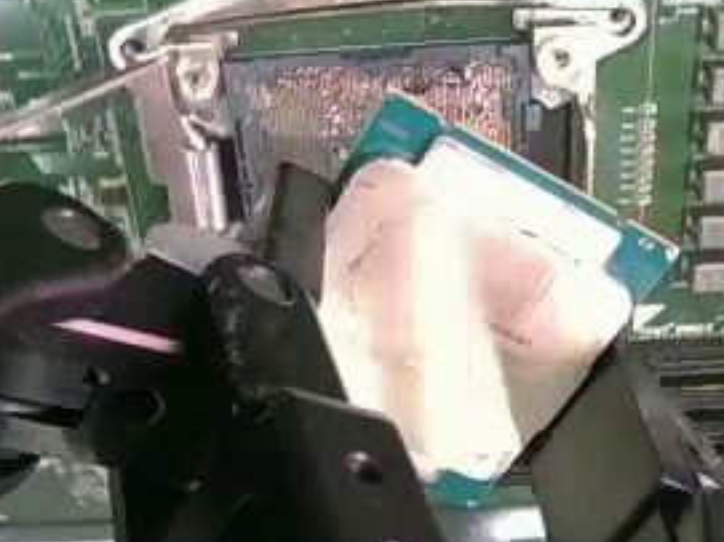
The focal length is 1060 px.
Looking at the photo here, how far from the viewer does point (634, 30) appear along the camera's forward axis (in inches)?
8.05

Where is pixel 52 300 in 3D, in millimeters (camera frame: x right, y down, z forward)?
(-29, 3, 99)

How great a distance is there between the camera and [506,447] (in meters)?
0.155

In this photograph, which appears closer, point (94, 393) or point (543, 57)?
point (94, 393)

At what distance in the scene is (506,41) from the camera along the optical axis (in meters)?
0.206

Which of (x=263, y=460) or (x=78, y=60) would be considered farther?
(x=78, y=60)

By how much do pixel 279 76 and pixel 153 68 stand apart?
0.079ft

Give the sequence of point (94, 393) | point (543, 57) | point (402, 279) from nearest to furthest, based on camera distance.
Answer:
point (94, 393), point (402, 279), point (543, 57)

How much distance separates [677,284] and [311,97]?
0.292ft

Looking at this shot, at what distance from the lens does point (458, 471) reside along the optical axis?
158 mm

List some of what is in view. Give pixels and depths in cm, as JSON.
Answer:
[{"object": "cpu", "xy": [474, 313], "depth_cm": 14.1}]

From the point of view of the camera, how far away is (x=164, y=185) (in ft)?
0.723

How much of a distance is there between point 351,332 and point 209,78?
3.19 inches

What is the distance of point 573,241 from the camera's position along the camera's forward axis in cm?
14.5

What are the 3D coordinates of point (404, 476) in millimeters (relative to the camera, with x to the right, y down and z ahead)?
(4, 18, 91)

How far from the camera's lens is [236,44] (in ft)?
0.683

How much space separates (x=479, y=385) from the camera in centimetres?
14.8
